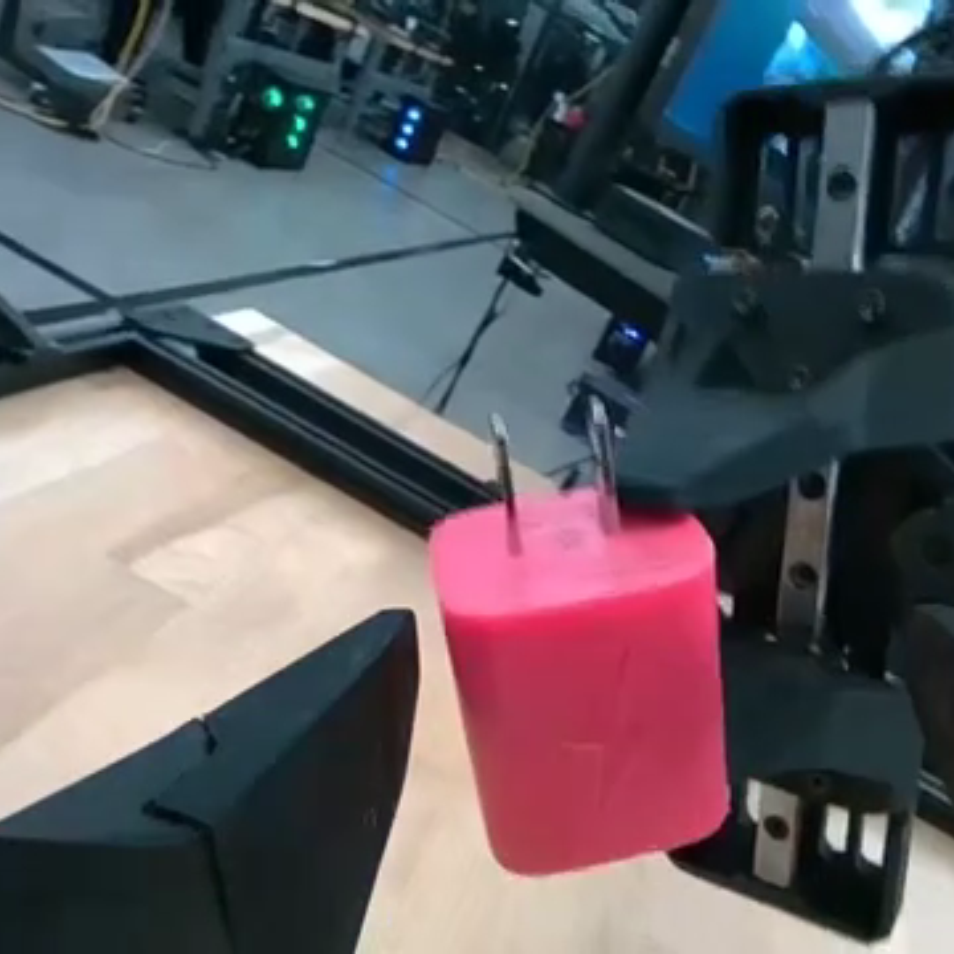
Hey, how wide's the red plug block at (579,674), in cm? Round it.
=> 3 cm
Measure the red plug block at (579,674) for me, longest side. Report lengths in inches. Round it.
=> 2 in
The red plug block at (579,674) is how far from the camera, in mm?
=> 99 mm
